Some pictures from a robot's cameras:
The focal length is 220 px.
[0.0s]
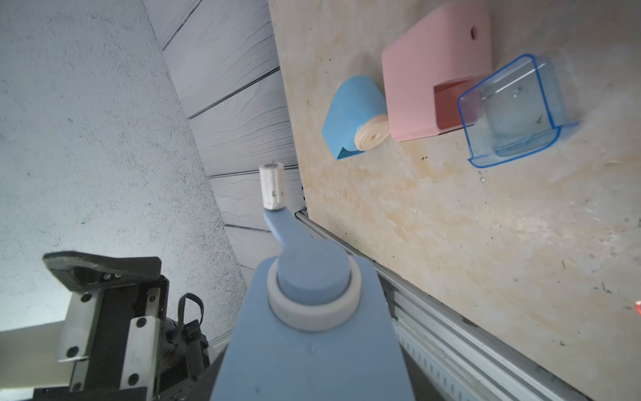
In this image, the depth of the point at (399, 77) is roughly 182mm.
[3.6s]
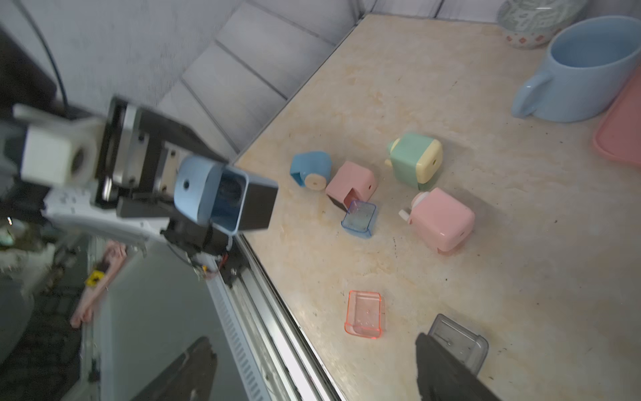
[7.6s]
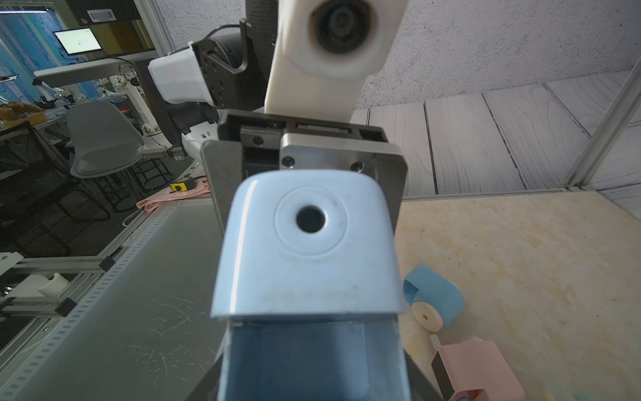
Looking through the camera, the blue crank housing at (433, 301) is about 339mm away.
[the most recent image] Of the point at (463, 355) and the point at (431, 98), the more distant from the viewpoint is the point at (431, 98).
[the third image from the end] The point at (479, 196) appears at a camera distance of 210mm.
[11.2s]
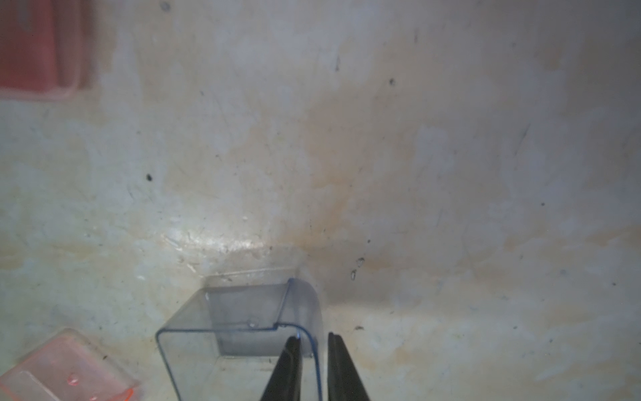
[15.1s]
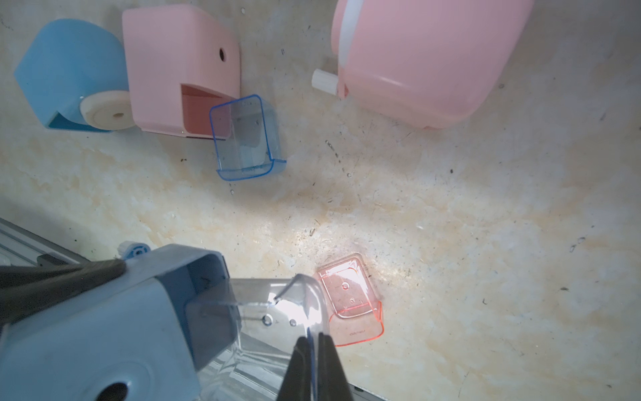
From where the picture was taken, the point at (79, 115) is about 188mm away.
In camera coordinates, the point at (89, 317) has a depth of 74mm.
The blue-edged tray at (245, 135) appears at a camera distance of 204mm.
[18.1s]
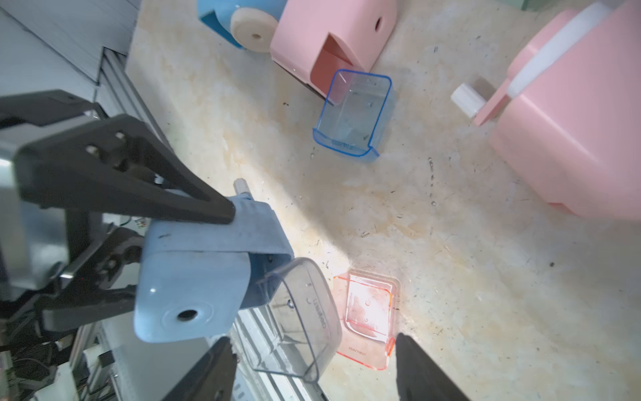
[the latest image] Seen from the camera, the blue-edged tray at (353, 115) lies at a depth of 200mm.
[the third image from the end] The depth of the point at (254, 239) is 100mm.
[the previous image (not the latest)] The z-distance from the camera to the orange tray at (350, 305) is 220mm.
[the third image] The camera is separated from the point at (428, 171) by 623mm.
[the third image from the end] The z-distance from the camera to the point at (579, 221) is 95mm.
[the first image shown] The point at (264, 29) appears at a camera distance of 504mm.
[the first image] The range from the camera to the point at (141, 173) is 511mm.
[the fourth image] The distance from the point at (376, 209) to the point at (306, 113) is 46mm.
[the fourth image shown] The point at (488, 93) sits 81mm from the camera.
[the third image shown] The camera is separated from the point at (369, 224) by 73mm.
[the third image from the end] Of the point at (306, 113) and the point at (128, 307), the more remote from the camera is the point at (128, 307).
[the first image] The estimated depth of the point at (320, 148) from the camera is 445mm.
